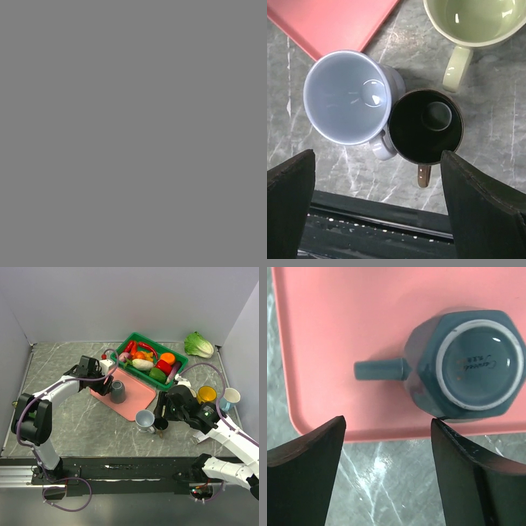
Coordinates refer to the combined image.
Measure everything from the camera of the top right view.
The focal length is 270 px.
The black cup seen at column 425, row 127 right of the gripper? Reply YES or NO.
YES

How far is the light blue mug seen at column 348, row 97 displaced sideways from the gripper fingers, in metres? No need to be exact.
Roughly 0.04 m left for the light blue mug seen at column 348, row 97.

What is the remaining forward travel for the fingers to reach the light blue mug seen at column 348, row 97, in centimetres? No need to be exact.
Around 13 cm forward.

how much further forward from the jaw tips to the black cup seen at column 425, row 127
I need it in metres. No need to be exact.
Looks like 0.12 m.

